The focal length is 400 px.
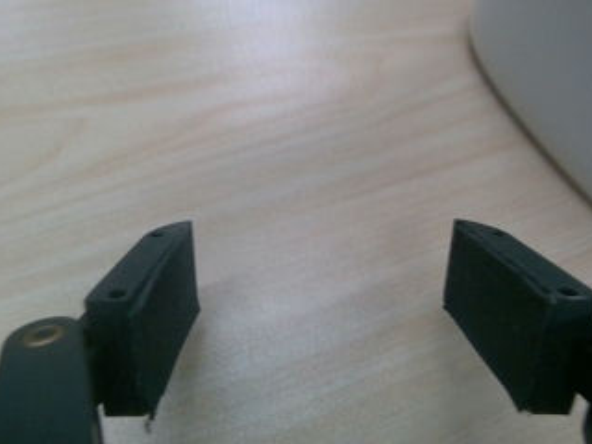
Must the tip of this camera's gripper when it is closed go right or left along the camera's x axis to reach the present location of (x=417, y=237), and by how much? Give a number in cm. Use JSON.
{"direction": "right", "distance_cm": 3.5}

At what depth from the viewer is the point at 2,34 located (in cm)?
16.6

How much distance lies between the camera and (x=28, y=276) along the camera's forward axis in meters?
0.117

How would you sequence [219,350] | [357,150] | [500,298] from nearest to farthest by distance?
[500,298], [219,350], [357,150]

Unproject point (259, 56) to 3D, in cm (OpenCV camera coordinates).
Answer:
(-1.6, -7.3, 17.5)

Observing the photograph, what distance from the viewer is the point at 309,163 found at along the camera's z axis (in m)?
0.149

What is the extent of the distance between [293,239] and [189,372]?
51mm

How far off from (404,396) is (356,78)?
0.128 m

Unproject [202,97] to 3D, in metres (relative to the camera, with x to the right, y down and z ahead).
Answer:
(-0.037, -0.050, 0.159)

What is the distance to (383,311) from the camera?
124 mm

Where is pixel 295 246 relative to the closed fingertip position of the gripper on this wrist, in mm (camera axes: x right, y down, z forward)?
(-6, 1, 18)

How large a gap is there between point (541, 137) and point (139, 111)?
160 millimetres

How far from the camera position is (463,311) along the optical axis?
0.093 meters

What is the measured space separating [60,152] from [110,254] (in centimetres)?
4.6

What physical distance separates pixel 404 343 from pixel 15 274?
0.117 m

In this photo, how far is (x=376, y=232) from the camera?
0.138 meters

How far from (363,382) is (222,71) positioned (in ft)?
0.430

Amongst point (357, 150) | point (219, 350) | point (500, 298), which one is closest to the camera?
point (500, 298)

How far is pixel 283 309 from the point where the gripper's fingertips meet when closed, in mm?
22

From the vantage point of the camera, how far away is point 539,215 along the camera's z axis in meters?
0.150

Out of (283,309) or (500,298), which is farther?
(283,309)

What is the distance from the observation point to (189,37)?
17.6cm

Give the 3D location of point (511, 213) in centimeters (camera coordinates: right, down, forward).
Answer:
(7.9, -0.3, 14.9)

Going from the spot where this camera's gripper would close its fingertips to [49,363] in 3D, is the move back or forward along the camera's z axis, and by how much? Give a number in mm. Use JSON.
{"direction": "back", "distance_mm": 59}

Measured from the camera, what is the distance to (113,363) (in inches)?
2.52

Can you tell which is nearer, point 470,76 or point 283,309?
point 283,309
